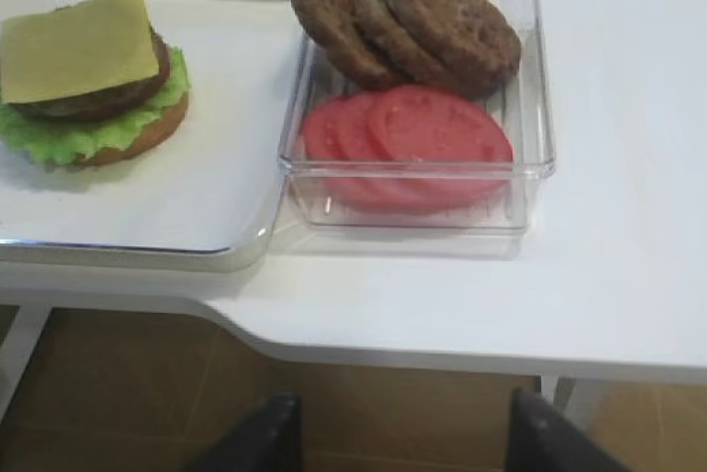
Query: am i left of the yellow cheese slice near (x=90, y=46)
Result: Nope
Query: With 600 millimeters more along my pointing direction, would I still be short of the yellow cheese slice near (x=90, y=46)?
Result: Nope
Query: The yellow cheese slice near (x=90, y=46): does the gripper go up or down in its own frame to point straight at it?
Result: Up
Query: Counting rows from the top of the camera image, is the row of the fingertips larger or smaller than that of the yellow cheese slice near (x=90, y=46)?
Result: Larger
